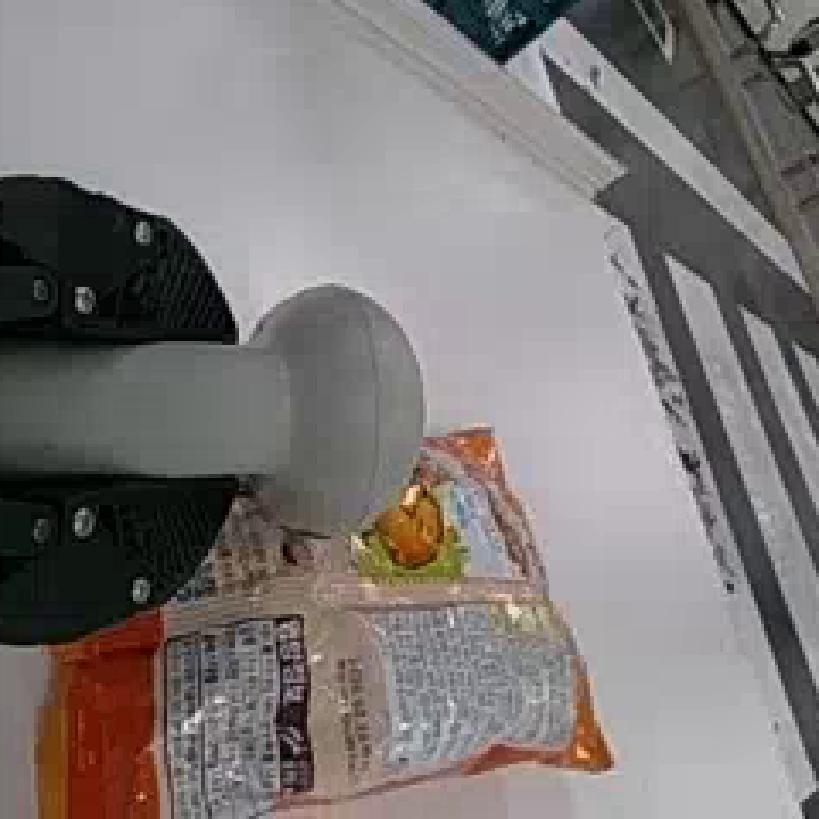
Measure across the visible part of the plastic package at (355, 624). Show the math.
Real span ≈ 18.8 cm
Edge pixels: (60, 663), (547, 599)
Span in the image = sqrt((547 - 60)^2 + (663 - 599)^2) = 491 px
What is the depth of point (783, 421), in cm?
391.6
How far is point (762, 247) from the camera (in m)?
5.45
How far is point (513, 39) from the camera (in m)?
0.65
